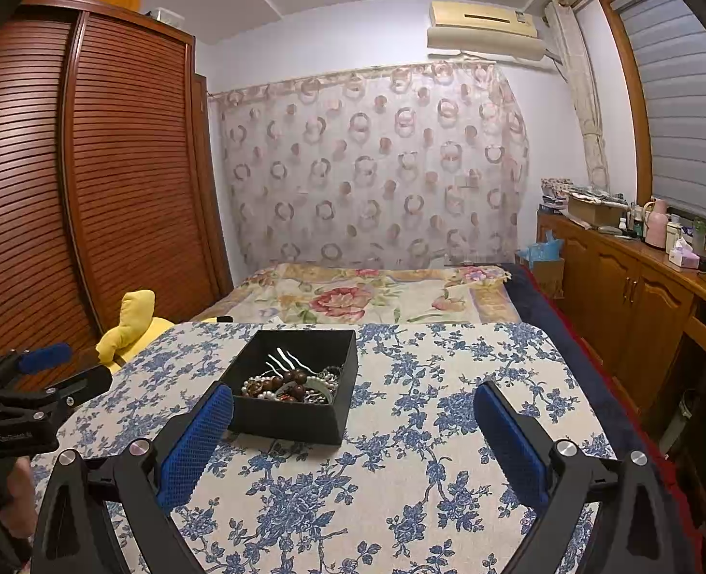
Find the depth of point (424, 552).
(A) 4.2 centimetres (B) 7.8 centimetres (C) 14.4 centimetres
C

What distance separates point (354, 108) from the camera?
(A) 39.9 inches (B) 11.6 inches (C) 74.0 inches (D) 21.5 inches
C

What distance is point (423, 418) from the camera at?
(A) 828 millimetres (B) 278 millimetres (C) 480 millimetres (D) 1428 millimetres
B

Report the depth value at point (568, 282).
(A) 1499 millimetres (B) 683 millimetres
A

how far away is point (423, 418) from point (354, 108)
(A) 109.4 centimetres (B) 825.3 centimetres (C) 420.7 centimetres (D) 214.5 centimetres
D

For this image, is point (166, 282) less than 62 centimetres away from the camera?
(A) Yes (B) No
B

